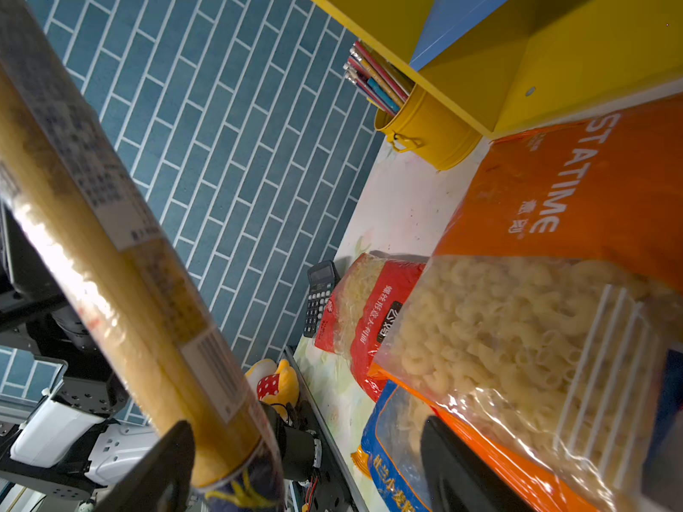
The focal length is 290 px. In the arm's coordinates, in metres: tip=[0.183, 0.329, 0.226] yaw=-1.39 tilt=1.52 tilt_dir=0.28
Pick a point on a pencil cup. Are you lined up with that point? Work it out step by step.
Pencil cup: at (427, 132)
Where the gripper would land if lowered vertically: below the picture
Error right in the picture ≈ 0.102 m
Error up in the picture ≈ 0.344 m
Picture right, in the arm's axes = (cos(yaw), sin(yaw)) = (cos(-1.39), sin(-1.39)) = (0.180, -0.984)
Picture up, in the arm's axes = (-sin(yaw), cos(yaw)) = (0.984, 0.180)
Move = error right × picture right + error up × picture up = 0.102 × (0.180, -0.984) + 0.344 × (0.984, 0.180) = (0.357, -0.038) m
New position = tip + move = (0.183, 0.329) + (0.357, -0.038) = (0.540, 0.291) m
Length of the move = √(0.357² + (-0.038)²) = 0.359 m
Lined up (within 0.02 m)? 0.359 ≥ 0.02, so no
